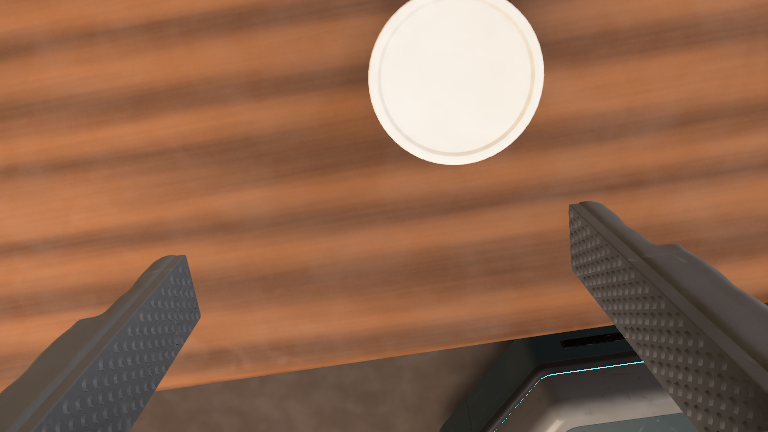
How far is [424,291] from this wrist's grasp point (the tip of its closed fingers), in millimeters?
258

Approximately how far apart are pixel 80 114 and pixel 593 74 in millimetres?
360

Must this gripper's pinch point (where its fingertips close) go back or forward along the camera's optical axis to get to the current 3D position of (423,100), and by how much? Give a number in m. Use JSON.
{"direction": "forward", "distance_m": 0.124}

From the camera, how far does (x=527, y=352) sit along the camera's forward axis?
0.91 m

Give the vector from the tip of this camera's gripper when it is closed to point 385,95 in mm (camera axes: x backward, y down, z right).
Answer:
(-124, -81, 2)

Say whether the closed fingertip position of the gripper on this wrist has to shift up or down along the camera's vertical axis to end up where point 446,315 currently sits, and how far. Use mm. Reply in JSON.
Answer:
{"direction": "down", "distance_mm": 60}

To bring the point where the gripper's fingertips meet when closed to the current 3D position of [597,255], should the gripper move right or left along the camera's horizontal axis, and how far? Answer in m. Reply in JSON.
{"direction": "right", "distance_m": 0.063}

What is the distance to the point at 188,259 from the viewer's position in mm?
459

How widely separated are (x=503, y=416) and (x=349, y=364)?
0.29 meters

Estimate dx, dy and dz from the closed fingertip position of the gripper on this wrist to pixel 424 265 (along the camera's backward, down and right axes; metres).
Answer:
(-0.247, 0.021, 0.032)

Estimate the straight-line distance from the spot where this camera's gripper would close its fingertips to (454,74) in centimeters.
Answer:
15.6

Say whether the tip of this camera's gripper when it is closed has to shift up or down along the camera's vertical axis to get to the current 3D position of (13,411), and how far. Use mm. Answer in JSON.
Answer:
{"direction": "down", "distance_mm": 23}

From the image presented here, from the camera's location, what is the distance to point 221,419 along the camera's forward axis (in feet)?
3.51

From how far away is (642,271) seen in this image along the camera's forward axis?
146 mm

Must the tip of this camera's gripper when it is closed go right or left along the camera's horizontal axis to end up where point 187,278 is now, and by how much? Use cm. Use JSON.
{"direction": "left", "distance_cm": 6.5}

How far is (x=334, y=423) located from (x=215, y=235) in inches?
27.80

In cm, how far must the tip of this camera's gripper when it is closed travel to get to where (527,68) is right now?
17.0

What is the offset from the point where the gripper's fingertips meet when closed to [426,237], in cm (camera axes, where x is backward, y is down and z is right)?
(-24.1, 0.0, 3.3)

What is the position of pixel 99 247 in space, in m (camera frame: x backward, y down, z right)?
(-0.458, 0.024, -0.214)

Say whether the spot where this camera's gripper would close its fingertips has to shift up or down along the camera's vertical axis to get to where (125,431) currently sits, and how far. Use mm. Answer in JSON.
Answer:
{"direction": "down", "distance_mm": 38}
